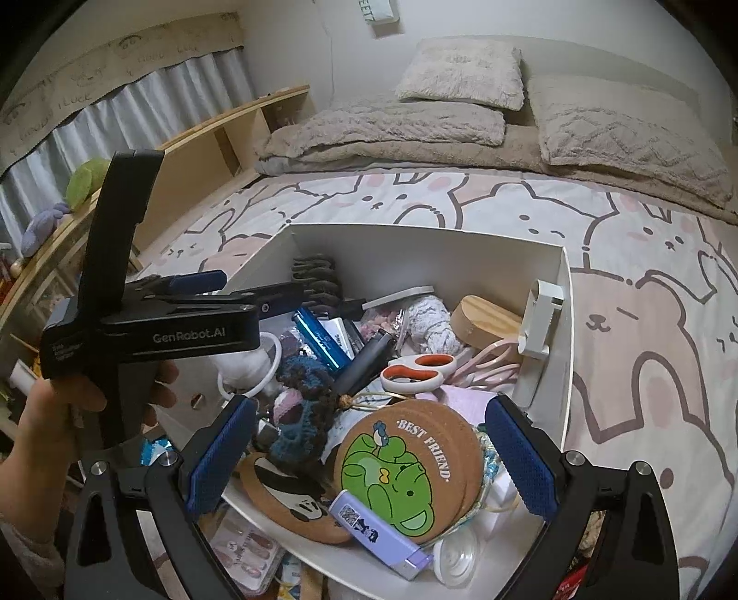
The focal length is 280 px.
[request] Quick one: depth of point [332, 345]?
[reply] 27.7 centimetres
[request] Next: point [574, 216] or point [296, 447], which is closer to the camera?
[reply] point [296, 447]
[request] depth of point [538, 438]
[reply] 7.6 centimetres
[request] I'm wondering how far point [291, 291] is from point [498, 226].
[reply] 38.2 centimetres
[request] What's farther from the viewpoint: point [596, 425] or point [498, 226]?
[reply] point [498, 226]
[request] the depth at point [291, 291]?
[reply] 16.7 centimetres
